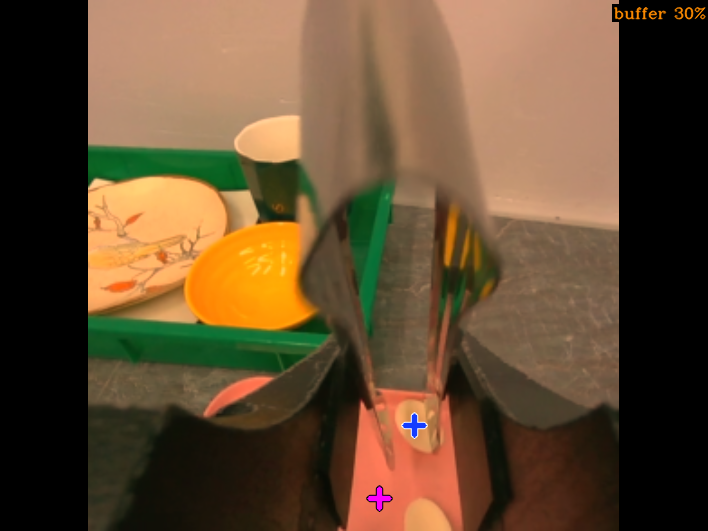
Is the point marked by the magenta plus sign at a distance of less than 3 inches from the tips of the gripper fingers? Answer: No.
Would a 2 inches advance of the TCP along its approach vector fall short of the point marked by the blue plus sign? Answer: No.
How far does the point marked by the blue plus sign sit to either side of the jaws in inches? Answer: 0.2 inches right.
